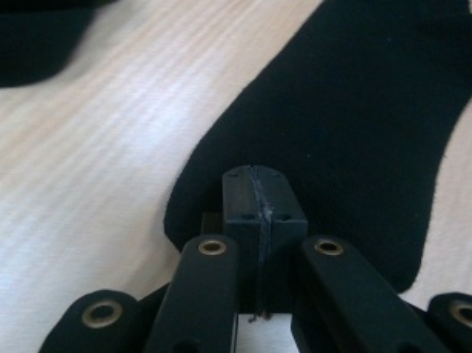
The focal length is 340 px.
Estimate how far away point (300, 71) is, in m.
0.143
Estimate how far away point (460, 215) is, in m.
0.126
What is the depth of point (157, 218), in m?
0.108
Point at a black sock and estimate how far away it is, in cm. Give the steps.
Pixel: (343, 117)
Edge pixels: (244, 90), (435, 175)
Apparent span = sqrt((435 - 244)**2 + (175 - 90)**2) = 209 px
Actual span ~ 8.3 cm
Depth = focal length * actual span / apparent span = 340 * 8.3 / 209 = 13.5 cm
